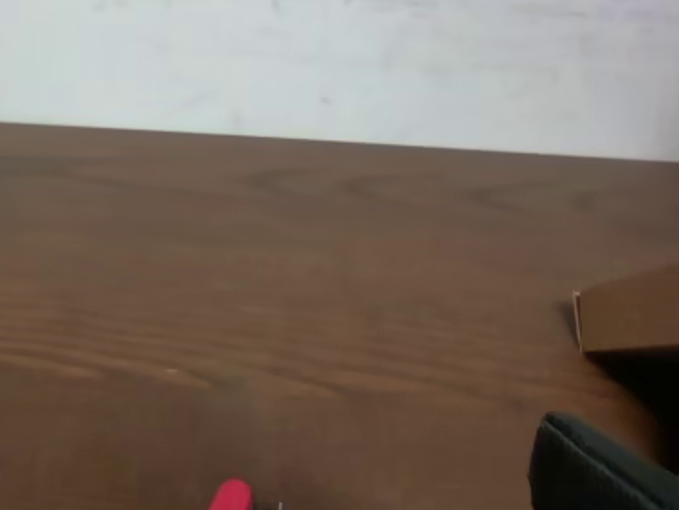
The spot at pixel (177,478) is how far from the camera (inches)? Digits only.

10.8

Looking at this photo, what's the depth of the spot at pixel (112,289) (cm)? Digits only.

38.3

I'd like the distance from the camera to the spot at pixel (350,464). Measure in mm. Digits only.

296

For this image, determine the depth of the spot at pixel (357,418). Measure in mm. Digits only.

321

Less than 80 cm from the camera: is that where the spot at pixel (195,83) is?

yep

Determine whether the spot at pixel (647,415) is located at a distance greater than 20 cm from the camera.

yep

